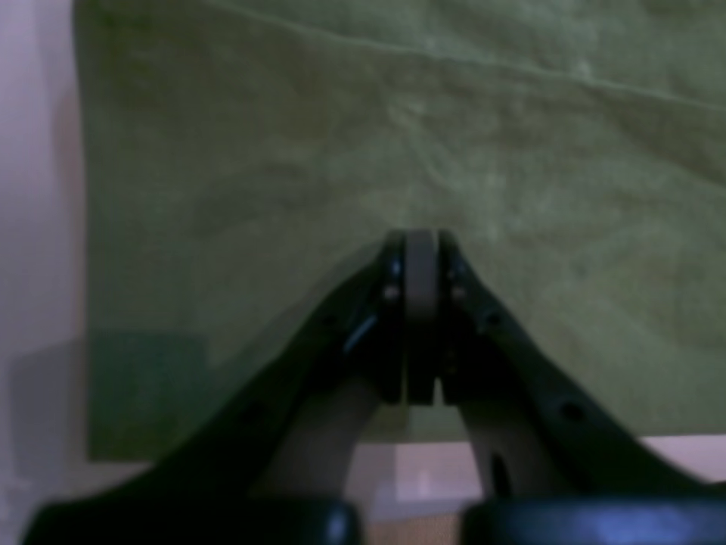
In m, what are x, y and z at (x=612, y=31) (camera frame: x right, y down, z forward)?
(0.079, -0.077, 0.121)

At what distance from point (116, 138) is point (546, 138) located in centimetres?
11.9

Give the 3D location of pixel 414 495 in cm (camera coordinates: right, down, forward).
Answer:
(1.6, 7.0, 12.7)

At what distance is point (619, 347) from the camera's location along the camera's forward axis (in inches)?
5.06

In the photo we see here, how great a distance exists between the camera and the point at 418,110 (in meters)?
0.118

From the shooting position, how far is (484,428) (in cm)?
8.2

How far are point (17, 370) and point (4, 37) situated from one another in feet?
0.269

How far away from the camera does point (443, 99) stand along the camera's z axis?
4.64 inches

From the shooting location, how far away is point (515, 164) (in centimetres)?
12.1

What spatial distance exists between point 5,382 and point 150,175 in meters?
0.065

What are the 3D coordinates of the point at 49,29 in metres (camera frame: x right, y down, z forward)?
(-0.075, -0.059, 0.110)

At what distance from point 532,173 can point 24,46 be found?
0.446 ft

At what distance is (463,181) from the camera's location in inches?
4.74

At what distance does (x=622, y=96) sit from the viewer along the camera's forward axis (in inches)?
4.83

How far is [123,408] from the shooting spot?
0.119m

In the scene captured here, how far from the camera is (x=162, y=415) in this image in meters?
0.119

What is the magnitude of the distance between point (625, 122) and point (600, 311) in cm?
6.2

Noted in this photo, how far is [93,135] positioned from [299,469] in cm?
9.8
